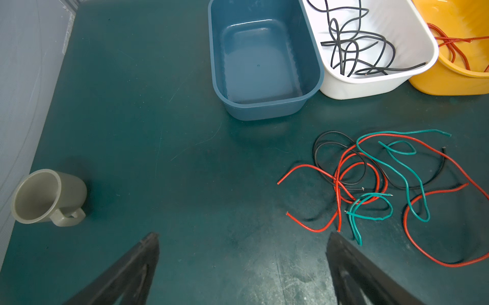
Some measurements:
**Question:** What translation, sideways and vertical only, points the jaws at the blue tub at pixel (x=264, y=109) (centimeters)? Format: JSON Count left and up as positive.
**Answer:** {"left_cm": -3.7, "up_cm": 2.1}

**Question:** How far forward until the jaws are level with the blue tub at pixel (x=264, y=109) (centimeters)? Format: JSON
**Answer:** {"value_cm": 18.6}

